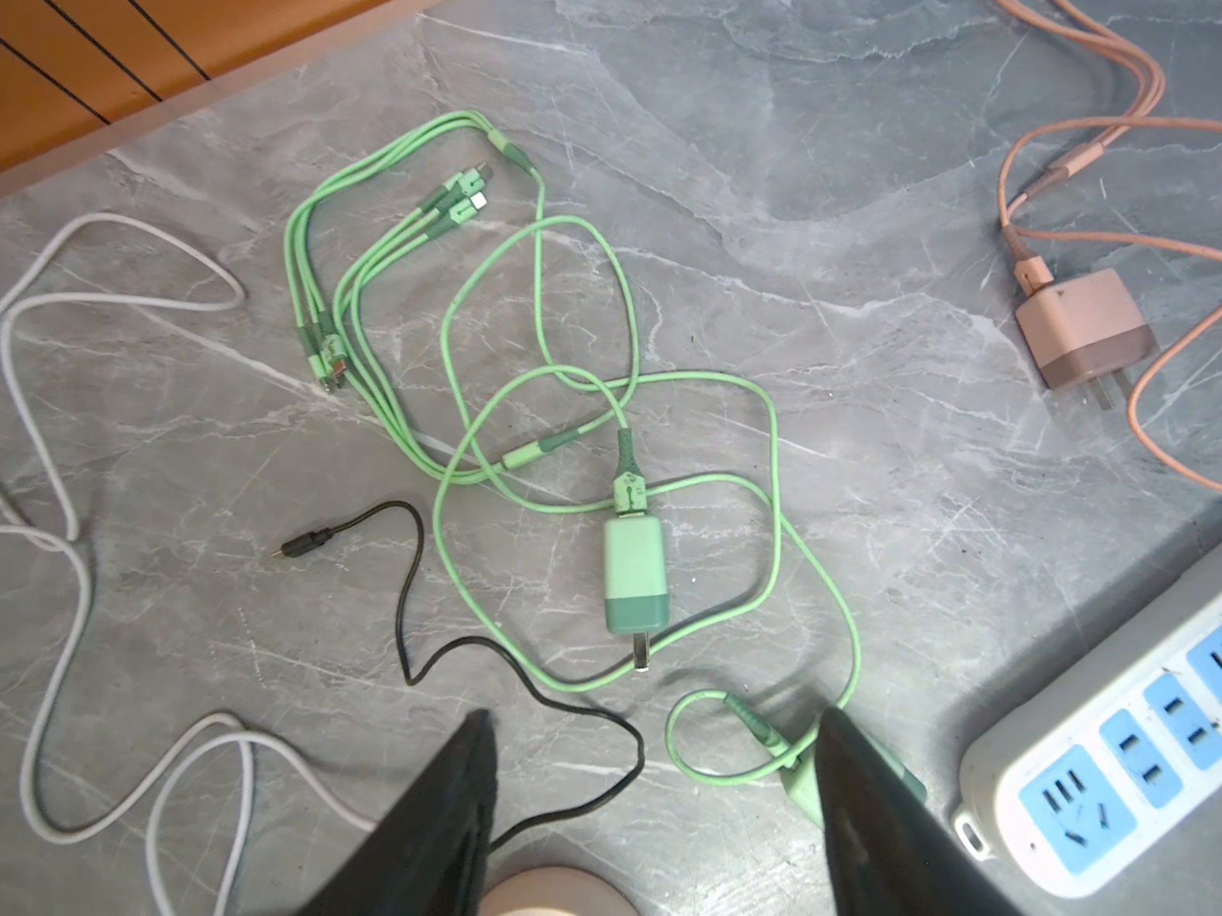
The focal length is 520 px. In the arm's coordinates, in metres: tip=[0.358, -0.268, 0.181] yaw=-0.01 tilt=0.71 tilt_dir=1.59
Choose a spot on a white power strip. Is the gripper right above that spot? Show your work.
White power strip: pixel (1081, 778)
Where the gripper would land: (671, 639)
Error right in the picture: about 0.164 m
Error up in the picture: about -0.048 m
Picture right, in the arm's axes = (cos(yaw), sin(yaw)) = (cos(-0.01), sin(-0.01)) = (1.000, -0.010)
Picture up, in the arm's axes = (-sin(yaw), cos(yaw)) = (0.010, 1.000)
Move = error right * picture right + error up * picture up = 0.164 * (1.000, -0.010) + (-0.048) * (0.010, 1.000) = (0.164, -0.050) m
New position = tip + move = (0.358, -0.268) + (0.164, -0.050) = (0.522, -0.318) m
Distance to move = sqrt(0.164^2 + (-0.050)^2) = 0.171 m
Lined up (within 0.02 m)? 0.171 >= 0.02, so no
